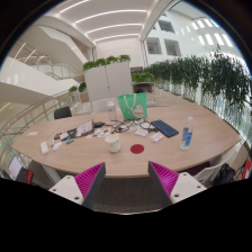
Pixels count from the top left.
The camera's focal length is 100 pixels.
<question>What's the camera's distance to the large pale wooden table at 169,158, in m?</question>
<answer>about 0.50 metres</answer>
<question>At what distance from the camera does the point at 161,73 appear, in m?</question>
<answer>about 3.94 metres</answer>
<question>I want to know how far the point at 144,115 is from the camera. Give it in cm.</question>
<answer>about 101 centimetres</answer>
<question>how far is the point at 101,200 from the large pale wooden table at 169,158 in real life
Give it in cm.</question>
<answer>about 106 centimetres</answer>
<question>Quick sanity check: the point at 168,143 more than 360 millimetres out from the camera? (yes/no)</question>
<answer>yes</answer>
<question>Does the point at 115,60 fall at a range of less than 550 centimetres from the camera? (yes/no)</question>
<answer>yes</answer>
